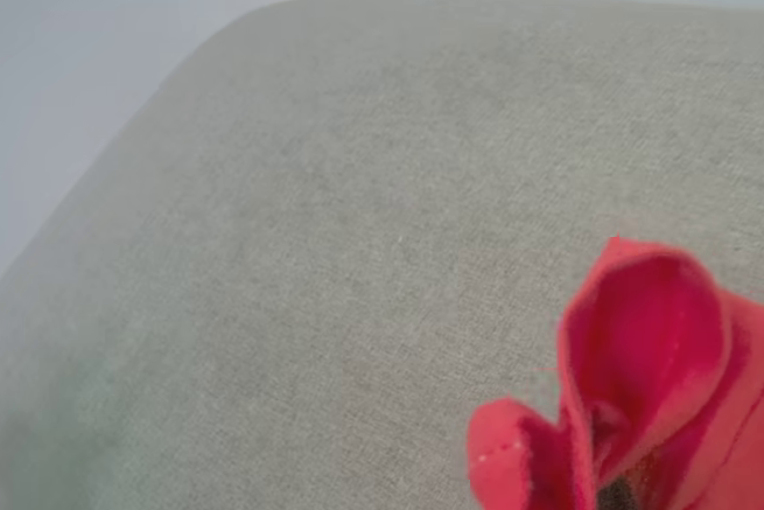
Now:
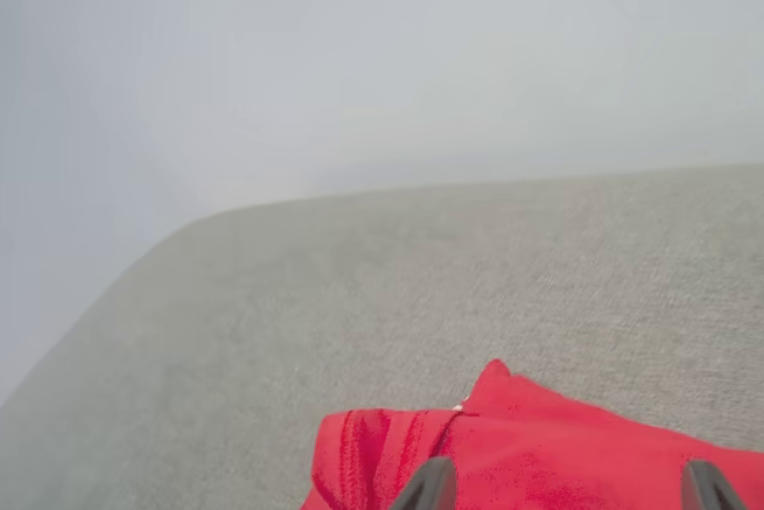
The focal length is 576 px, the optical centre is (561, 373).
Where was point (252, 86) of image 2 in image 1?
out of view
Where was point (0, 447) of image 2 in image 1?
[54, 271]
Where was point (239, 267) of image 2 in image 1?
[316, 85]
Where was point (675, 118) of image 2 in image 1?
out of view
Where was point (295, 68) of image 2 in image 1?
out of view
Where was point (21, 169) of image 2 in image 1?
out of view
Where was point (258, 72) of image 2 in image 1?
out of view
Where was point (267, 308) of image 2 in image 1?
[356, 148]
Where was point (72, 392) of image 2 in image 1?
[129, 217]
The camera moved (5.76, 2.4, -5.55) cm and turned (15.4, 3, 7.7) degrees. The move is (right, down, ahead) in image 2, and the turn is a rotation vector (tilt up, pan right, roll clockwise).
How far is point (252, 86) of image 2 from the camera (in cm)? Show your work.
Match in image 1: out of view, so can't triangulate
Estimated depth ~ 66.5 cm
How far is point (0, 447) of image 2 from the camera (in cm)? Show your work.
Match in image 1: (54, 271)
Lens distortion: too large to triangulate
Estimated depth ~ 42.5 cm
